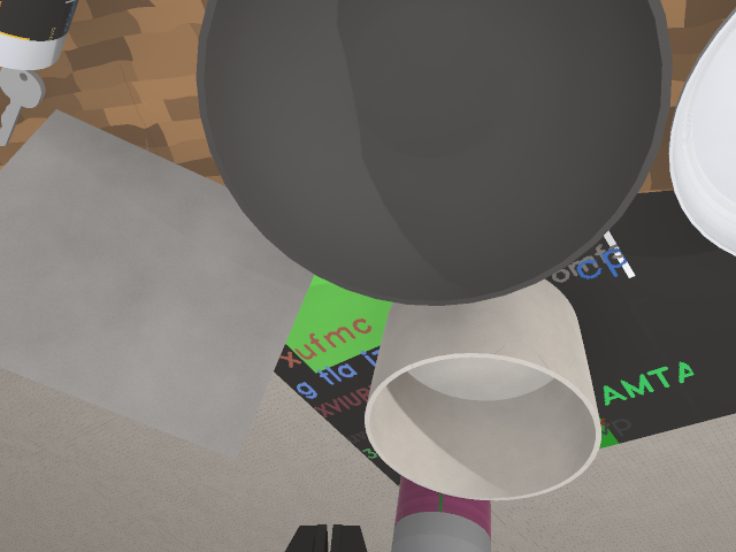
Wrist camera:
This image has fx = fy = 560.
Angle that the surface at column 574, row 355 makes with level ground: 89 degrees
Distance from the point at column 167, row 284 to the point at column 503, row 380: 20.8cm
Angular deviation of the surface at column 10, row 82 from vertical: 90 degrees
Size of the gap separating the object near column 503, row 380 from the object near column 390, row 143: 1.3cm
